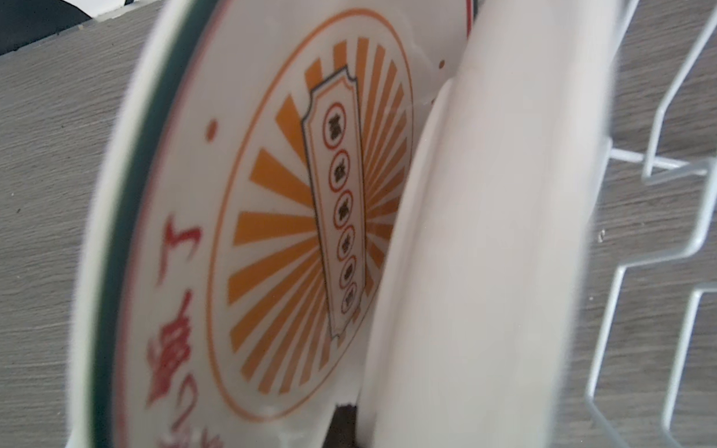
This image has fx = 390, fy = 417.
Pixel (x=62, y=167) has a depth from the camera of 30.2 cm.
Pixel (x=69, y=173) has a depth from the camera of 29.8 cm.
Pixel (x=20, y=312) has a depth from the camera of 29.2 cm.
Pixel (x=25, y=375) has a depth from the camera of 28.2 cm.
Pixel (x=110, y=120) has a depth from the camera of 29.3 cm.
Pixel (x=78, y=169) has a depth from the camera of 29.6 cm.
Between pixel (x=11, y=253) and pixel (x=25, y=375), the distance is 8.9 cm.
